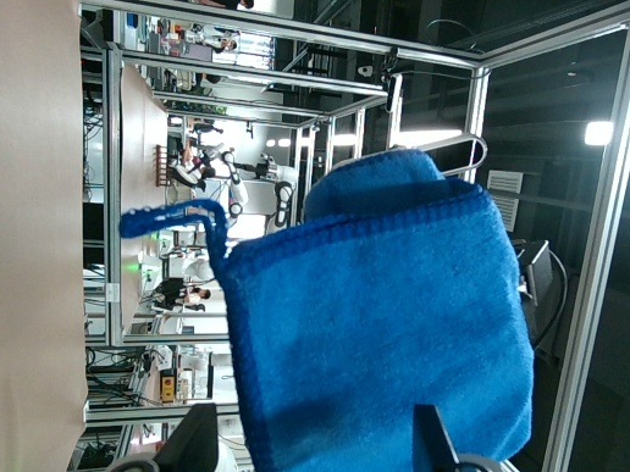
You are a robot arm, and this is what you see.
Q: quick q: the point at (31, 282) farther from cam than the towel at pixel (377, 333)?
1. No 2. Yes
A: 2.
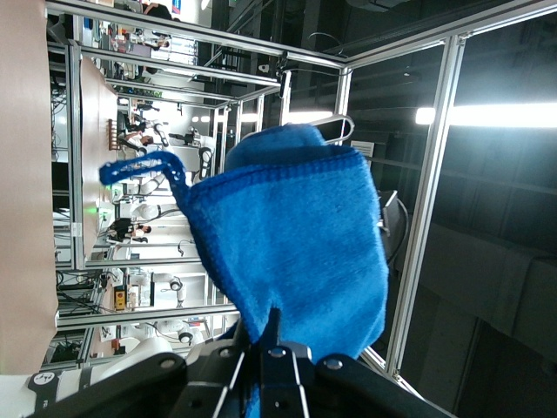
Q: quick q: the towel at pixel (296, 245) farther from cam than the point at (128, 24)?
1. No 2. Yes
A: 1.
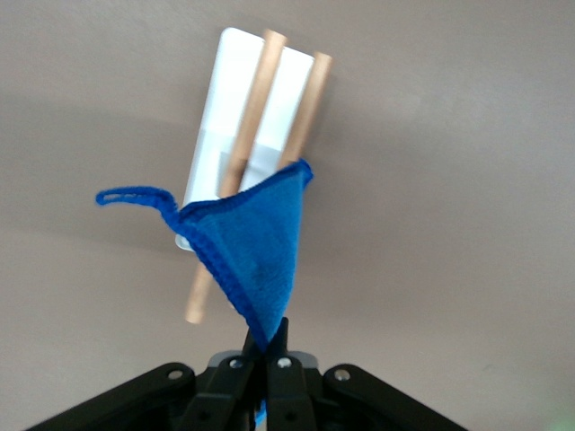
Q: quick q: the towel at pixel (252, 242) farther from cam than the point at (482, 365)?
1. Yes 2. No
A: 2.
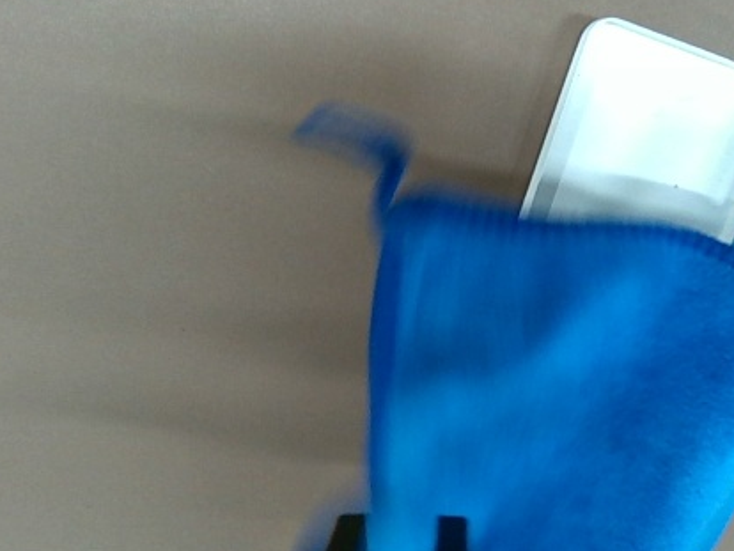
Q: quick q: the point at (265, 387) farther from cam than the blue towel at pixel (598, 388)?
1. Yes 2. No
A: 1.
